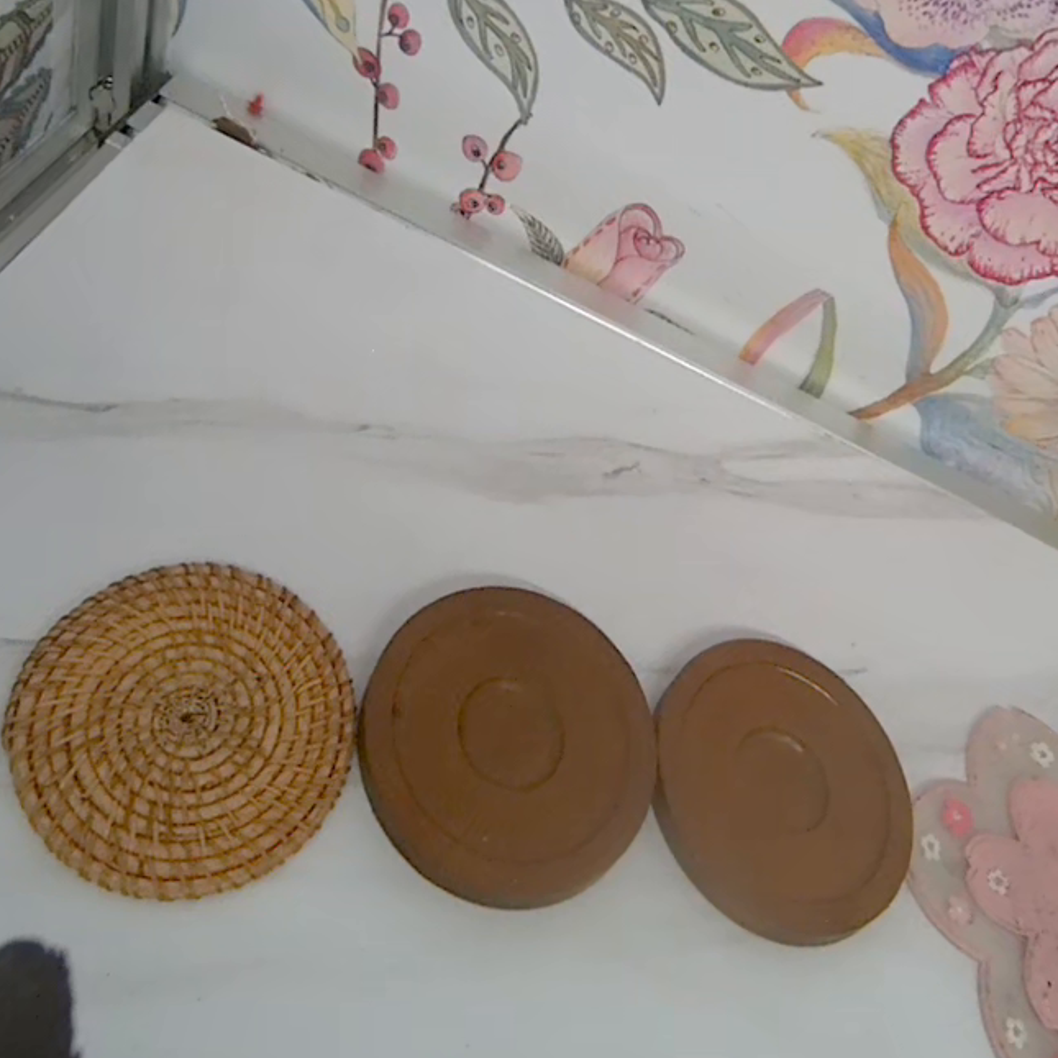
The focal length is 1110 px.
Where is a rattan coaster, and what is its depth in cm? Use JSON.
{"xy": [179, 717], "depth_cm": 36.2}
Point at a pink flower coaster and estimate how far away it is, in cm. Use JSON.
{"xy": [1053, 875], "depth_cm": 45.4}
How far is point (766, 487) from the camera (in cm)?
53.4
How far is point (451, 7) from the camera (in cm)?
53.6
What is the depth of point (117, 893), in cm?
32.8
